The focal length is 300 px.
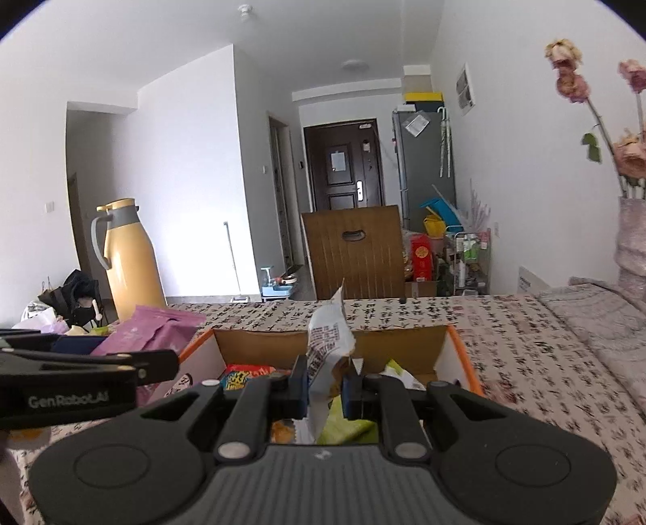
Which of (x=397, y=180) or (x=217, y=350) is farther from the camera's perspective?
(x=397, y=180)

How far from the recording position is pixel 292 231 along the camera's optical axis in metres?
3.98

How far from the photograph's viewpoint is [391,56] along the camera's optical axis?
2.76 metres

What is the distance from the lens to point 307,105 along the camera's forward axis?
13.551 feet

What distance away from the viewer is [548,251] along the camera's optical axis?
0.98 meters

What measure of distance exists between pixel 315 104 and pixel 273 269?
2846 millimetres

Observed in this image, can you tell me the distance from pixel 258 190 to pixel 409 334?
2.95m

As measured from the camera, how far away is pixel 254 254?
9.494 feet

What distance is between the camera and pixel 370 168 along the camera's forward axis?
4.39 m

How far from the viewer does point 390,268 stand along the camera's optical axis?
1191 millimetres

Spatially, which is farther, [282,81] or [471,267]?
[282,81]

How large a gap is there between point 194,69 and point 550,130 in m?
3.17

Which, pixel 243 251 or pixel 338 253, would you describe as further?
pixel 243 251

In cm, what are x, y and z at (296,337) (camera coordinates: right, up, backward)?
(-3.6, -6.0, -39.0)

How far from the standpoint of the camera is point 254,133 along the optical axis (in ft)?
9.26

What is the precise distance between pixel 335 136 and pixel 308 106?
2.208 feet

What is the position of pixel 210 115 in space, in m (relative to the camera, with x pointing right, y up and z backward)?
(-1.125, 1.742, -2.443)
